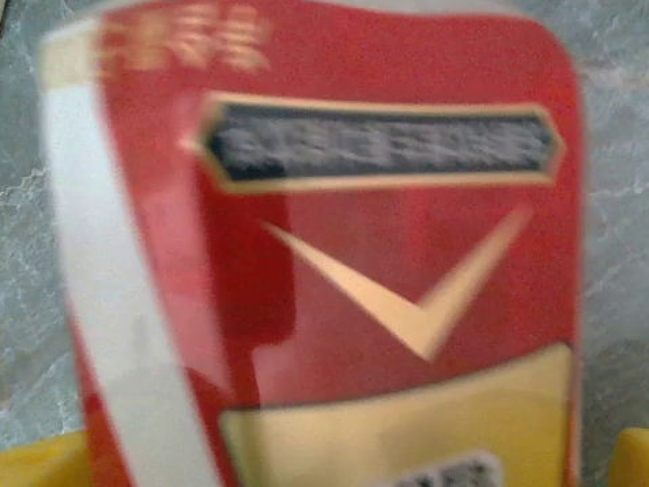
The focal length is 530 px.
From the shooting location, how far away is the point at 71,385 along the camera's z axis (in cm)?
14.4

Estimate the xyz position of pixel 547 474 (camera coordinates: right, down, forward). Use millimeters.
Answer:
(27, 27, 61)

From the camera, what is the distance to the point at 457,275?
0.166ft

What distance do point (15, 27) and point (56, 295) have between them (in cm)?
7.3

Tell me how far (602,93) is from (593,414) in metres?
0.065

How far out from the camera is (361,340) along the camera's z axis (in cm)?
5.1

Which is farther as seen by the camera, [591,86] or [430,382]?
[591,86]

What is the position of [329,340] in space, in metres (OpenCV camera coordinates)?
(0.001, 0.009, 0.050)

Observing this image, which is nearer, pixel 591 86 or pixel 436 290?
pixel 436 290

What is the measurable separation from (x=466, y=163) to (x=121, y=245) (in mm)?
33

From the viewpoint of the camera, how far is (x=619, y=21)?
0.101 m

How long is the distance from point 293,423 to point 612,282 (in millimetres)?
80

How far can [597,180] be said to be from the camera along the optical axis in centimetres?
10.3

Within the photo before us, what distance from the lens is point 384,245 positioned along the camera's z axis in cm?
4.9

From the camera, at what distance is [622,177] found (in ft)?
0.332

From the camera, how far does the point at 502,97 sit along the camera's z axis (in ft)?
0.177

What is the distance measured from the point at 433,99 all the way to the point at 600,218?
0.069 m

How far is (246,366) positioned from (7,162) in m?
0.133

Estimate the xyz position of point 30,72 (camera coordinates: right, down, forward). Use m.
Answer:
(-0.078, -0.045, 0.147)

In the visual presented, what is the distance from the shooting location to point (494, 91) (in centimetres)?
5.4
